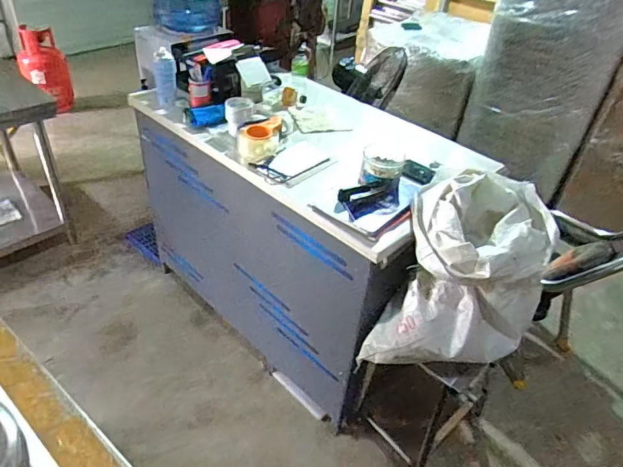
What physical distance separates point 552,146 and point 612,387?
1.313 metres

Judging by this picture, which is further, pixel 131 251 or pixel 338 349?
pixel 131 251

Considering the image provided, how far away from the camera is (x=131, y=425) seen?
1495mm

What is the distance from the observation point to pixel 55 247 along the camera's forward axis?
88.24 inches

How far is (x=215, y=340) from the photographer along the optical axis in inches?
76.58

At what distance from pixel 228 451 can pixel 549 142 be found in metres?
2.267

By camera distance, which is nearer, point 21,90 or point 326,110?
point 326,110

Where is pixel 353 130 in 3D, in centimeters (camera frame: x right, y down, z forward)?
(14.5, -35.8, 158.5)

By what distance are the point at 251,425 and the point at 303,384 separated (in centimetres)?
22.3

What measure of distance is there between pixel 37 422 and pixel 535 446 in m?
1.572

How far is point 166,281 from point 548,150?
2.174 meters

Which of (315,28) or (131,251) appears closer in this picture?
(315,28)

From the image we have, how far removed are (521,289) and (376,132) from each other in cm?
77.6

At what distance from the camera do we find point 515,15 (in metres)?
2.216

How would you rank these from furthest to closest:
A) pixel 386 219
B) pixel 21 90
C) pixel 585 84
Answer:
pixel 585 84, pixel 21 90, pixel 386 219

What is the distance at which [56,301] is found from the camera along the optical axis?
2008 millimetres

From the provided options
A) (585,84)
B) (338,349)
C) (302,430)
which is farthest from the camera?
(585,84)

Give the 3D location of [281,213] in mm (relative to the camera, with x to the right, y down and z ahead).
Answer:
(-84, -56, 1276)

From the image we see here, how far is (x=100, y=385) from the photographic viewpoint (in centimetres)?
164.8

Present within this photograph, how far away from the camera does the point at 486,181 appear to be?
113.8 cm

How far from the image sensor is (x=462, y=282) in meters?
1.041

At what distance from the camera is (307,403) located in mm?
1641

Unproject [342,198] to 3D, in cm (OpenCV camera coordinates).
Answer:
(7.9, -8.7, 114.8)
